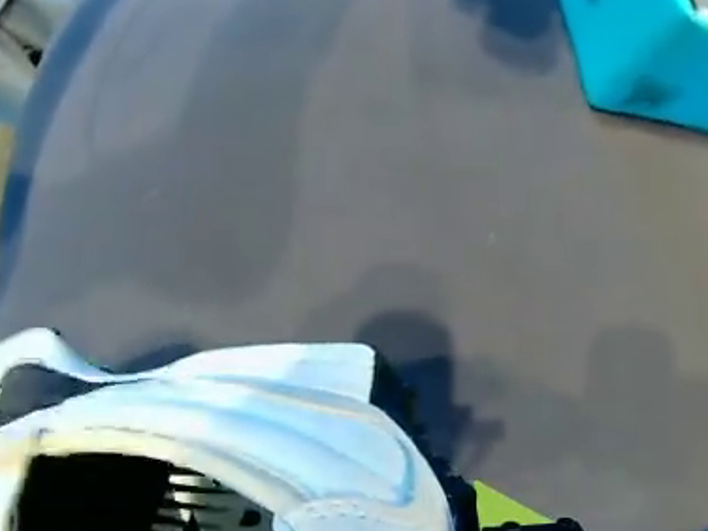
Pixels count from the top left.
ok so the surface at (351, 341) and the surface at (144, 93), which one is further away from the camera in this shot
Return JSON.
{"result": "surface at (144, 93)"}
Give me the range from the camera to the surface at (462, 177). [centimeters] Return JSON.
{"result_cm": 27.4}
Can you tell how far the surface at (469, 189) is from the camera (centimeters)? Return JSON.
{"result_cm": 27.2}
